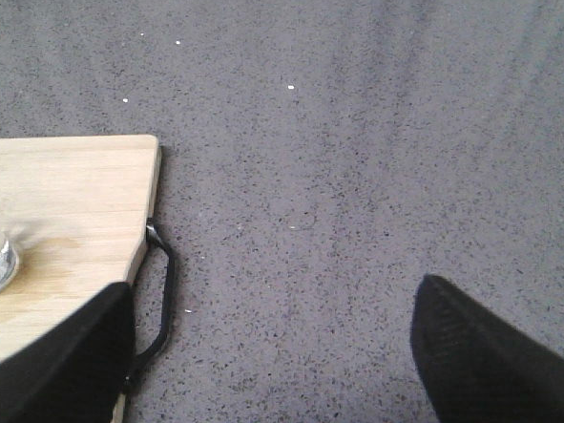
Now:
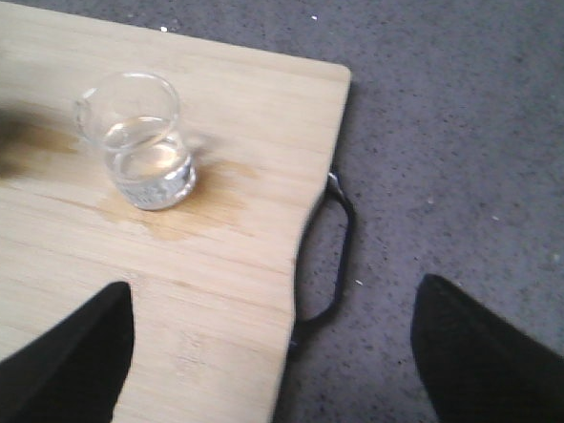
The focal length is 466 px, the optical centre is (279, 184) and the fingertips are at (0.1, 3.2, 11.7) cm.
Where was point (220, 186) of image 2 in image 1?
[45, 262]
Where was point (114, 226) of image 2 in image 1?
out of view
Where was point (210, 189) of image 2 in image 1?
[35, 267]
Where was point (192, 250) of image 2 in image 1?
[21, 326]
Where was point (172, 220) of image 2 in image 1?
out of view
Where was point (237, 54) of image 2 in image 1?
[51, 145]
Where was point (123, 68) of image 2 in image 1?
out of view
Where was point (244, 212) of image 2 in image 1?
[70, 279]
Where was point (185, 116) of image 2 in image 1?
[4, 208]
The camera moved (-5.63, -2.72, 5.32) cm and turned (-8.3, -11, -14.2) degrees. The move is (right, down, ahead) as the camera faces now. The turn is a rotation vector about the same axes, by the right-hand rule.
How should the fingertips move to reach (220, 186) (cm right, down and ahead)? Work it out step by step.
Match in image 1: (45, 262)
Lens distortion: small
Without the rotation = (45, 262) rotated by (8.3, 11, 14.2) degrees = (146, 147)
Parallax in x = 146 − 220 = -74 px
Pixels from centre = 146 − 279 = -133 px
Depth = (focal length × move right − pixels from centre × move ahead) / parallax = (466 × (-5.63) − (-133) × 5.32) / (-74) = (-2623.58 − (-707.56)) / (-74) = -1916.02 / (-74) = 25.9 cm
Right of the camera = (x − centre x) × depth / focal length = (220 − 279) × 25.9 / 466 = -3.3 cm
Down from the camera = (y − centre y) × depth / focal length = (186 − 184) × 25.9 / 466 = 0.1 cm
Offset = (right, down, depth) − fingertips = (-3.3, 0.1, 25.9) − (0.1, 3.2, 11.7) = (-3.4, -3.1, 14.2) cm
Would closing now pinch that exact spot? no
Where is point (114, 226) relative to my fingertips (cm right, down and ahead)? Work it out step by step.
Match in image 1: out of view, so can't triangulate
Estimated depth ≈ 25.3 cm
Right of the camera = (x − centre x) × depth / focal length = (114 − 279) × 25.3 / 466 = -9.0 cm
Down from the camera = (y − centre y) × depth / focal length = (226 − 184) × 25.3 / 466 = 2.3 cm
Offset = (right, down, depth) − fingertips = (-9.0, 2.3, 25.3) − (0.1, 3.2, 11.7) = (-9.1, -0.9, 13.6) cm
Would closing now pinch that exact spot? no
